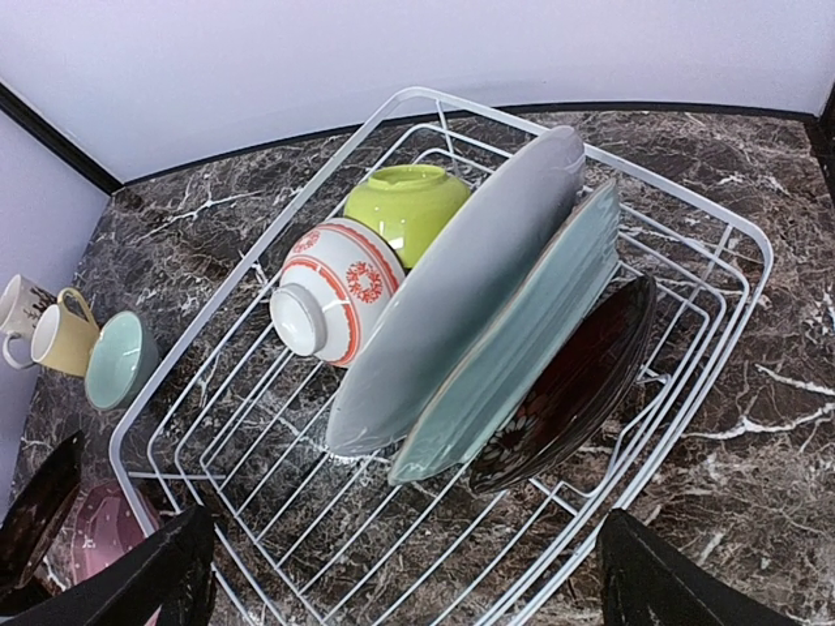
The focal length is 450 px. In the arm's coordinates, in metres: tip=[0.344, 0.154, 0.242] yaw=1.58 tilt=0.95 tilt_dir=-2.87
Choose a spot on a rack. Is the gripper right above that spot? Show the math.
Rack: pixel (322, 544)
Going straight down, the gripper lands at: (518, 520)
Gap right in the image: about -0.159 m
Gap up in the image: about -0.020 m
Image right, in the arm's axes = (cos(yaw), sin(yaw)) = (cos(1.58), sin(1.58)) = (-0.009, 1.000)
Image up, in the arm's axes = (-sin(yaw), cos(yaw)) = (-1.000, -0.009)
Move = gap right * image right + gap up * image up = -0.159 * (-0.009, 1.000) + (-0.020) * (-1.000, -0.009) = (0.021, -0.159) m
Goal = tip + move = (0.344, 0.154) + (0.021, -0.159) = (0.365, -0.005) m
Distance to move = sqrt(0.021^2 + (-0.159)^2) = 0.160 m
Lined up (within 0.02 m)? 0.160 >= 0.02, so no
